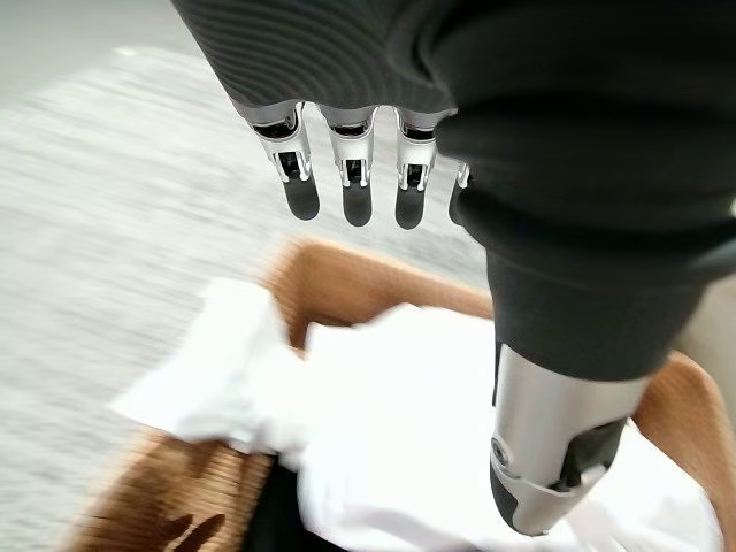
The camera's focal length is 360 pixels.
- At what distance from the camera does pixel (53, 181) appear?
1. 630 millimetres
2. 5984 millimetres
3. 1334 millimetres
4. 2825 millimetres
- 1.
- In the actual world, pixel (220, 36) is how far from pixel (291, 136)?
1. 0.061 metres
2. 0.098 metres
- 1.
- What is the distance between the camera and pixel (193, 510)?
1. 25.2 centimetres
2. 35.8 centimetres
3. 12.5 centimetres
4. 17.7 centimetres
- 1.
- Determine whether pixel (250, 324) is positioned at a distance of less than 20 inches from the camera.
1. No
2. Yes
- 2.
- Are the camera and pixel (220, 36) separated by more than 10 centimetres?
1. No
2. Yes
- 1.
